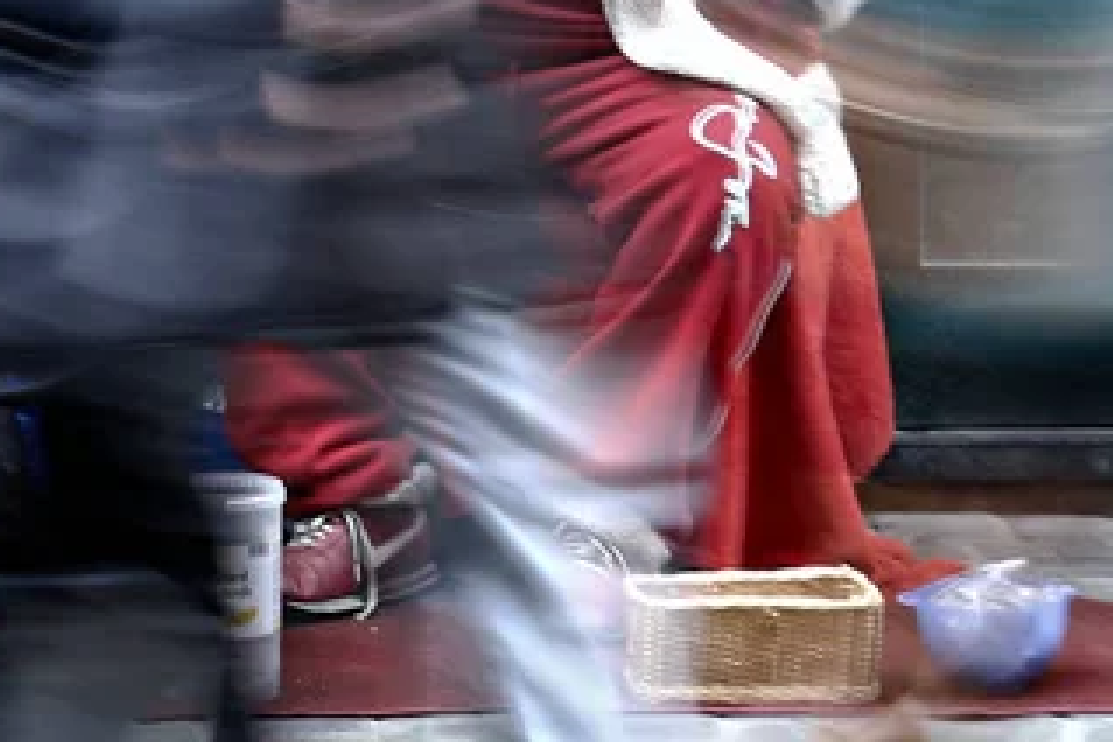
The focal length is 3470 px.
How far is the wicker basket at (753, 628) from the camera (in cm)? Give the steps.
Edge pixels: (624, 641), (883, 634)
Physical span ≈ 36.0 cm
Span in the image = √((883 - 624)² + (641 - 634)²) = 259 px
Distance = focal length · physical span / span in the image = 3470 · 36.0 / 259 = 482.3 cm
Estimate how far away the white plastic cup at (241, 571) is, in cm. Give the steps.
Edge pixels: (226, 470), (275, 698)
Physical span ≈ 32.2 cm
Span in the image = √((275 - 226)² + (698 - 470)²) = 233 px
Distance = focal length · physical span / span in the image = 3470 · 32.2 / 233 = 479.5 cm
